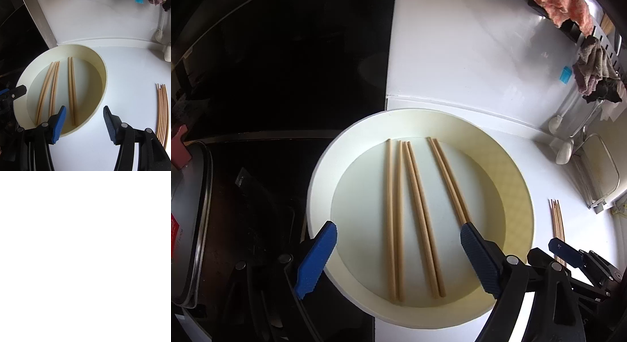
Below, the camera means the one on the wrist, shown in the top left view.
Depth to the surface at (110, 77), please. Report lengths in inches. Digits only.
10.5
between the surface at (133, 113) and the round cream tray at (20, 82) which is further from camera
round cream tray at (20, 82)
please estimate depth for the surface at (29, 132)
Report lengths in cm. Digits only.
6.4
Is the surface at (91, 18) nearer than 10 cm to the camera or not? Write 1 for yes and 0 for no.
0
